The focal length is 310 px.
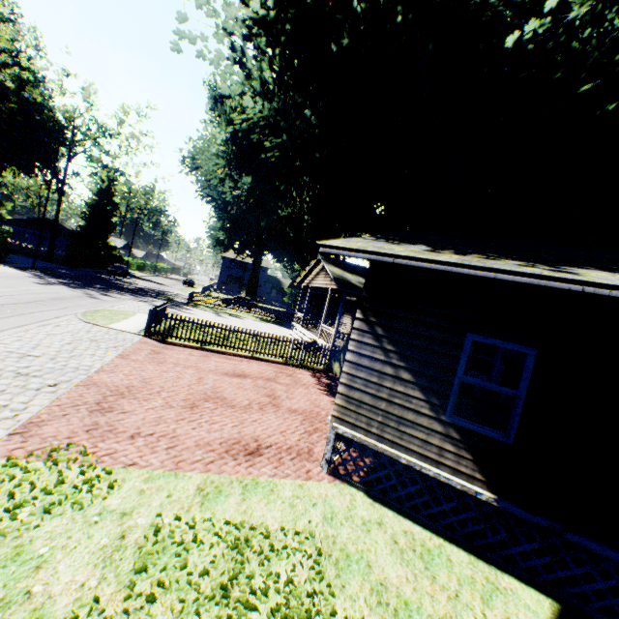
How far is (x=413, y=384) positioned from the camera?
581 centimetres

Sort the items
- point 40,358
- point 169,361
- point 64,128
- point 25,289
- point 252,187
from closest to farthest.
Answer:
point 40,358 → point 169,361 → point 252,187 → point 25,289 → point 64,128

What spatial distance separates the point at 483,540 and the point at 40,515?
6.53m

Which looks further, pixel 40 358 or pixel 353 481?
pixel 40 358

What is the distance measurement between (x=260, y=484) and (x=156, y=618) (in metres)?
2.60

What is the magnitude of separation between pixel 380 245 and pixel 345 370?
8.67 ft

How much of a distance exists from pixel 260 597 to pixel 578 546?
469 centimetres

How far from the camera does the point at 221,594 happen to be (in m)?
3.48

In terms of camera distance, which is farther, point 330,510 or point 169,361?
point 169,361

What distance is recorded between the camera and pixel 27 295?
16.8 metres

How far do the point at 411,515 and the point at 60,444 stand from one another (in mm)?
6307

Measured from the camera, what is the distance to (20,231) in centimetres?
6131

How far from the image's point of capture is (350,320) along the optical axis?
28.2 meters

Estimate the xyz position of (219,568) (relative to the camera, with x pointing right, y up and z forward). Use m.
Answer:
(-1.11, -3.18, 3.81)

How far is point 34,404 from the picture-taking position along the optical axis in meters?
6.37

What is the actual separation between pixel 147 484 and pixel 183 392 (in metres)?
4.13

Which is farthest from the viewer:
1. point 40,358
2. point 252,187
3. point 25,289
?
point 25,289

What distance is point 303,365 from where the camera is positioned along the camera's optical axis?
1602cm

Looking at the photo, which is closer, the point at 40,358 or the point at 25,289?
the point at 40,358

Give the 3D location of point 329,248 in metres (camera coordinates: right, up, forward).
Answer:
(0.35, 1.09, 5.50)

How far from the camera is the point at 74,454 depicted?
520cm

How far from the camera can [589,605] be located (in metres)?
4.48

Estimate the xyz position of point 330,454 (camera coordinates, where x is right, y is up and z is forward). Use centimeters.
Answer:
(44, -303, 648)
